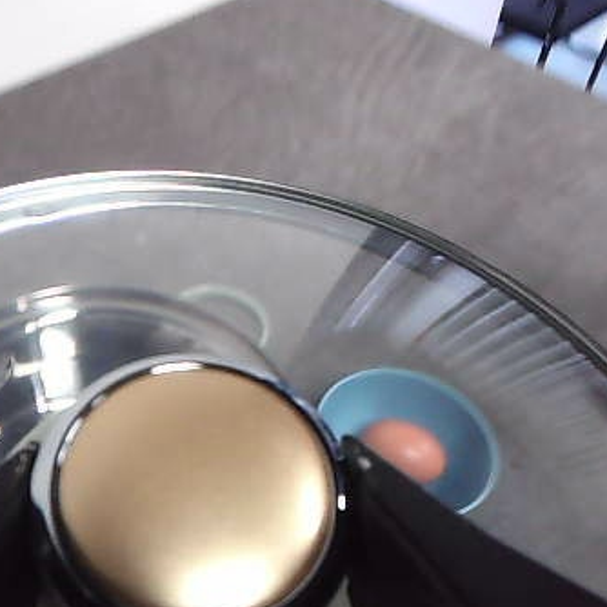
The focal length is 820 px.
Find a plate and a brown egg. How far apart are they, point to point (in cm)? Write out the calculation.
Plate: at (451, 426), depth ≈ 57.4 cm
Brown egg: at (404, 447), depth ≈ 57.5 cm
Offset in the image plane ≈ 3.6 cm
Depth offset = 57.5 - 57.4 = 0.1 cm
Straight-line distance = sqrt(offset in the image plane^2 + depth offset^2) = sqrt(3.6^2 + 0.1^2) = 3.6 cm
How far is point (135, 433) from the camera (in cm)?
11.0
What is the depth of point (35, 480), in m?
0.11
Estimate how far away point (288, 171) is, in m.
0.84
